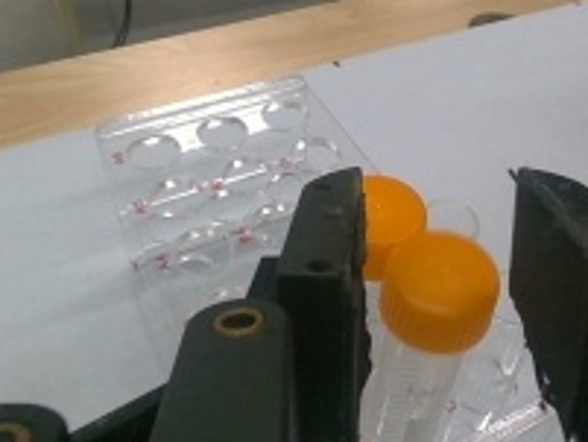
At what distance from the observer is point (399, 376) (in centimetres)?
11.1

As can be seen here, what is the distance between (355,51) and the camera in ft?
1.42

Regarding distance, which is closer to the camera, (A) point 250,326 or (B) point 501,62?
(A) point 250,326

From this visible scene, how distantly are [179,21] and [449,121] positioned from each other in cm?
157.1

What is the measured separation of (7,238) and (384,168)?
173 millimetres

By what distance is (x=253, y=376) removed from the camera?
0.208ft

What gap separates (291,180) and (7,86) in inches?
10.37

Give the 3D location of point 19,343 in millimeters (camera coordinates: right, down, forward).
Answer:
(-101, 46, 252)

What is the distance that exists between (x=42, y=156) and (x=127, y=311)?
10.9 cm

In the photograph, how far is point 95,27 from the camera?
172.4cm

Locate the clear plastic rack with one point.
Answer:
(223, 177)

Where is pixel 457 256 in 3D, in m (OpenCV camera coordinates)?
(0.027, 0.006, 0.101)

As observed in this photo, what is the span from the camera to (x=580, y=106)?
0.35 metres

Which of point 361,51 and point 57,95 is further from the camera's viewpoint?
point 361,51

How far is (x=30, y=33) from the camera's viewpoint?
68.61 inches

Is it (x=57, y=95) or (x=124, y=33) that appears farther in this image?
(x=124, y=33)

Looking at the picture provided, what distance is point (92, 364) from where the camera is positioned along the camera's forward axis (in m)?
0.24

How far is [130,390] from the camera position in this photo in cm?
23.7
